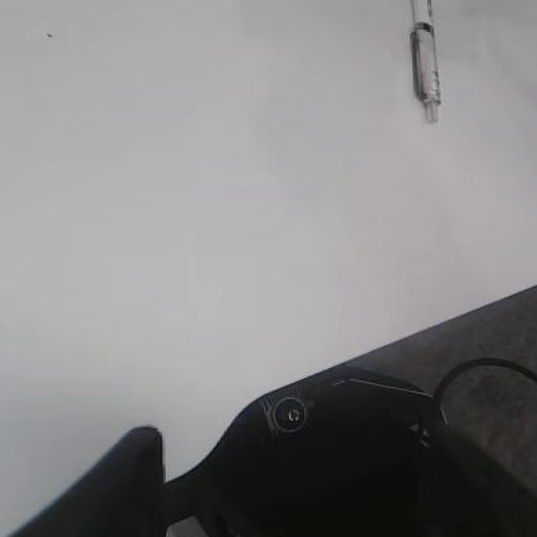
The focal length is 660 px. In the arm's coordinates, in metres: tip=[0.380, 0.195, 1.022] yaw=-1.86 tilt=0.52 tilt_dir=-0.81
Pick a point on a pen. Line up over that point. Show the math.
Pen: pixel (423, 50)
Where the gripper would land: (163, 389)
Gap right in the image: about 0.159 m
Gap up in the image: about 0.214 m
Image right, in the arm's axes = (cos(yaw), sin(yaw)) = (cos(-1.86), sin(-1.86)) = (-0.285, -0.958)
Image up, in the arm's axes = (-sin(yaw), cos(yaw)) = (0.958, -0.285)
Move = gap right * image right + gap up * image up = 0.159 * (-0.285, -0.958) + 0.214 * (0.958, -0.285) = (0.160, -0.213) m
Goal = tip + move = (0.380, 0.195) + (0.160, -0.213) = (0.540, -0.018) m
Length of the move = sqrt(0.160^2 + (-0.213)^2) = 0.266 m
Lined up already (within 0.02 m)? 0.266 >= 0.02, so no
